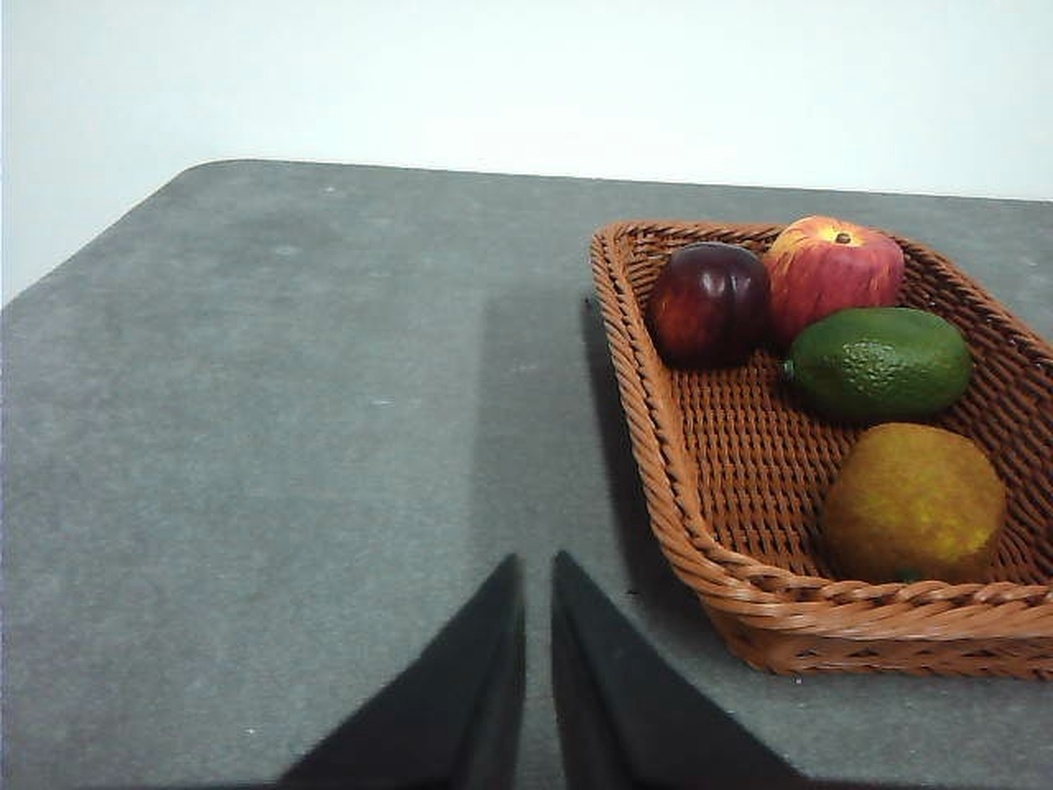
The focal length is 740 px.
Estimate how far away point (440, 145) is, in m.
0.694
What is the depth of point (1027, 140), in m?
0.718
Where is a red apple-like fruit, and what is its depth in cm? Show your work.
Position in the image: (836, 270)
Opposite edges: (769, 291), (895, 243)
Size in pixels = √((895 − 769)² + (291 − 243)²) = 135 px
True size ≈ 6.6 cm
Depth = focal length × true size / size in pixels = 740 × 6.6 / 135 = 36.2 cm
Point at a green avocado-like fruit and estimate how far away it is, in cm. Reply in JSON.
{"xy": [877, 362], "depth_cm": 33.2}
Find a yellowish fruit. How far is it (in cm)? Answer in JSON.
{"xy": [915, 502], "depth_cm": 24.8}
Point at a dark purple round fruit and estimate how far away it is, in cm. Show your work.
Position in the image: (709, 305)
Opposite edges: (708, 242), (708, 367)
Size in pixels = 367 − 242 = 125 px
True size ≈ 6.4 cm
Depth = focal length × true size / size in pixels = 740 × 6.4 / 125 = 37.9 cm
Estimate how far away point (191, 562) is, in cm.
27.6
